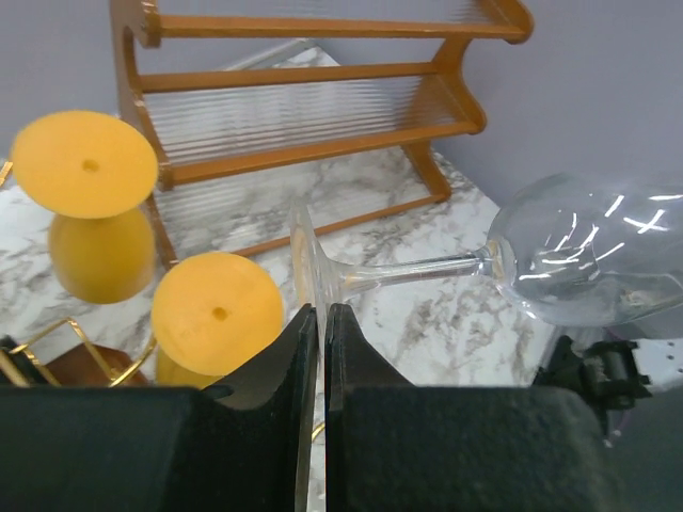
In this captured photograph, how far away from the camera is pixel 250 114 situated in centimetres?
69.4

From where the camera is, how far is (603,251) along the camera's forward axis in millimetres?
155

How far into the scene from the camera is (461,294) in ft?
2.27

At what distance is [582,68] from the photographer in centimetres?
64.4

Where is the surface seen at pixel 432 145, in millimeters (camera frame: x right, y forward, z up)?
(184, 879, 244)

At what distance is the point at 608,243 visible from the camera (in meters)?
0.15

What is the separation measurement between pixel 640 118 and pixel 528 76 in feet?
0.60

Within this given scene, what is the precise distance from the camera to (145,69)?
0.52 metres

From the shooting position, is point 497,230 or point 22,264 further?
point 22,264

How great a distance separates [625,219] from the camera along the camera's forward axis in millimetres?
157

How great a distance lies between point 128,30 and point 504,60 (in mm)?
587

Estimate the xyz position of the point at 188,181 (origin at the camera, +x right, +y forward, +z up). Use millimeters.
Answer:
(-158, 419, 80)

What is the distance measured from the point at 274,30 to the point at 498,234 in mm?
297

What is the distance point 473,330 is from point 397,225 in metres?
0.21

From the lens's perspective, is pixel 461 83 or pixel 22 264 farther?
pixel 461 83

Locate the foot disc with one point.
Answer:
(306, 261)

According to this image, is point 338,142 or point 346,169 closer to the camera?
point 338,142

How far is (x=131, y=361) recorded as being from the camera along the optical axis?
462 mm
